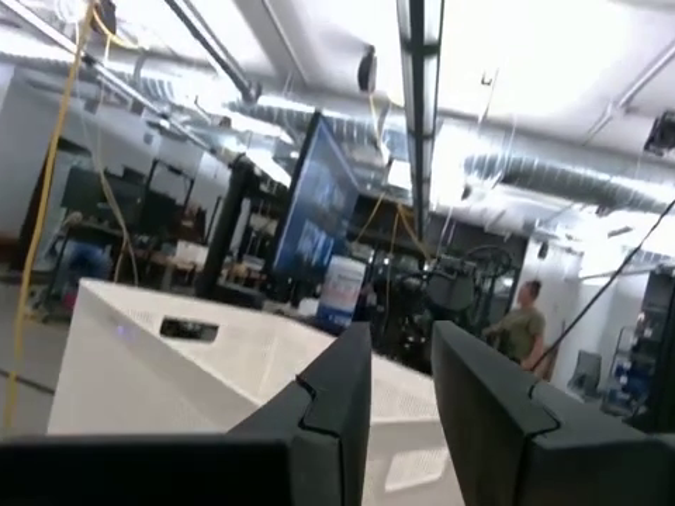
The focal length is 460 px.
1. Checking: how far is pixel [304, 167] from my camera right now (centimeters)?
roughly 118.0 cm
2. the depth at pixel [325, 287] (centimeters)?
roughly 138.3 cm
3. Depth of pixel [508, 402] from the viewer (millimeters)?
roughly 65 mm
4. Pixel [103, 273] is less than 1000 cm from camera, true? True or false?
true
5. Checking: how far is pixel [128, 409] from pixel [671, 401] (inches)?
roughly 30.1 in
